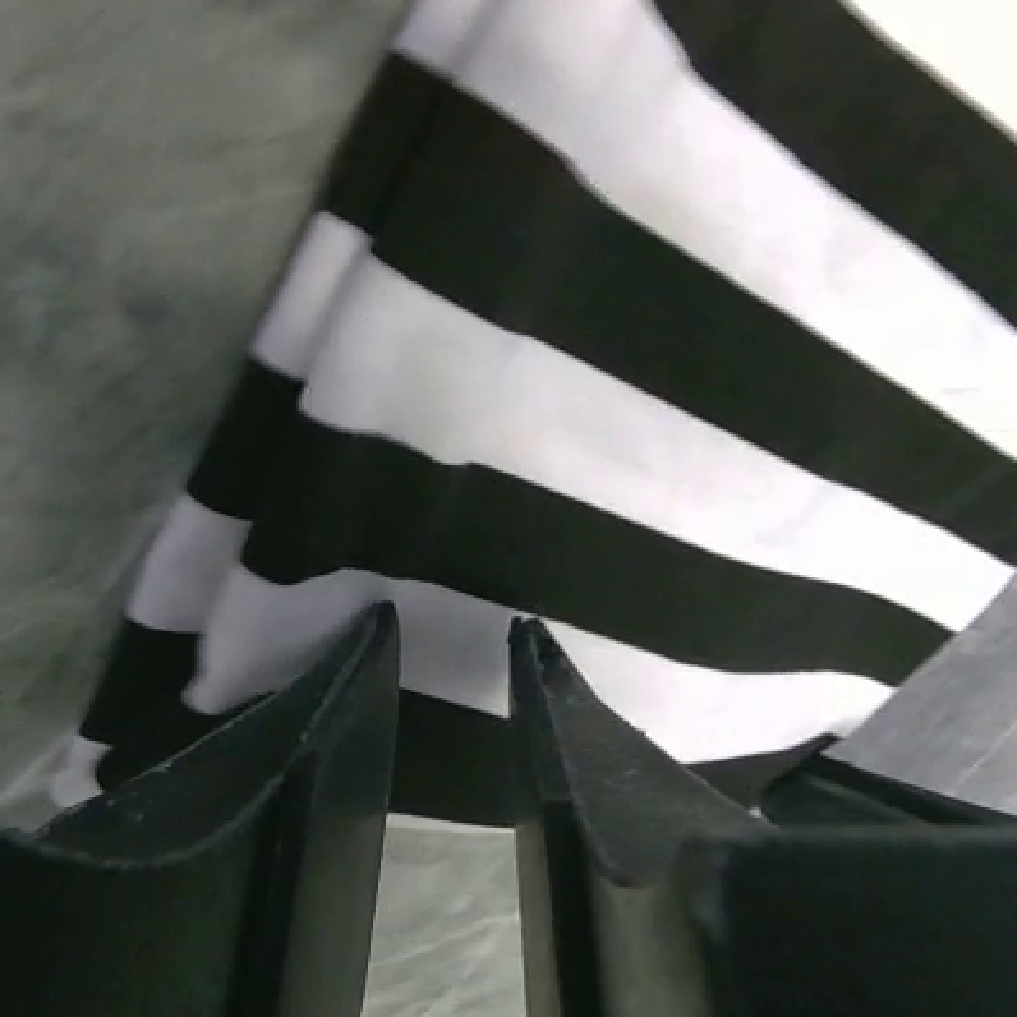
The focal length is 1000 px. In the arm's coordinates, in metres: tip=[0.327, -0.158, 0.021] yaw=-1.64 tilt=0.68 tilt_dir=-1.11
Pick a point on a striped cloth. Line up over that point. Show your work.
Striped cloth: pixel (757, 256)
Going straight down, the gripper lands at: (436, 623)
Error right in the image ~ 0.052 m
Error up in the image ~ 0.050 m
Image right, in the arm's axes = (cos(yaw), sin(yaw)) = (cos(-1.64), sin(-1.64)) = (-0.069, -0.998)
Image up, in the arm's axes = (-sin(yaw), cos(yaw)) = (0.998, -0.069)
Move = error right * image right + error up * image up = 0.052 * (-0.069, -0.998) + 0.050 * (0.998, -0.069) = (0.046, -0.055) m
Goal = tip + move = (0.327, -0.158) + (0.046, -0.055) = (0.373, -0.213) m
Distance to move = sqrt(0.046**2 + (-0.055)**2) = 0.072 m
Lined up to begin with (within 0.02 m)? 0.072 >= 0.02, so no
